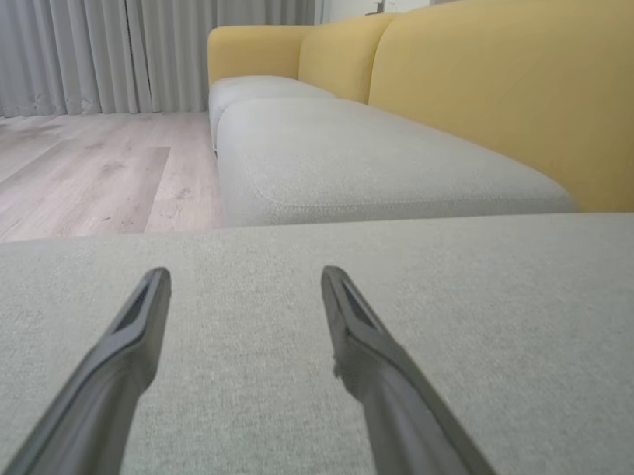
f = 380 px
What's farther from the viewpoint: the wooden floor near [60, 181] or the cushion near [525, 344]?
wooden floor
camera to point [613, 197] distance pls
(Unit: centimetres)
70.0
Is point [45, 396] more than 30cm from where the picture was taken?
No
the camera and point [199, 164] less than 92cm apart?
No
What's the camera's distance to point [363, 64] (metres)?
1.623
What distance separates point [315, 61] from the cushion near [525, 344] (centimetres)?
228.5
